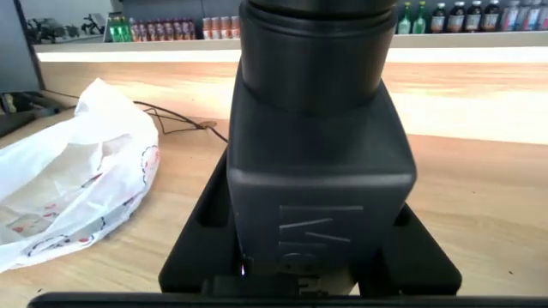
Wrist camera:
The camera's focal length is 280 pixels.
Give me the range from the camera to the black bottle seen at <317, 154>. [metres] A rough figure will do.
0.06 meters
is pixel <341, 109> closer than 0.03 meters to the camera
No
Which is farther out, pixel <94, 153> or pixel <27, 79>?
Pixel <27, 79>
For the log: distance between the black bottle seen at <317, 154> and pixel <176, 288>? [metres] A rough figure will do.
0.04 meters
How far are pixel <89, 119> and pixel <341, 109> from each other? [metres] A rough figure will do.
0.55 meters
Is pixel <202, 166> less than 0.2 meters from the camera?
No
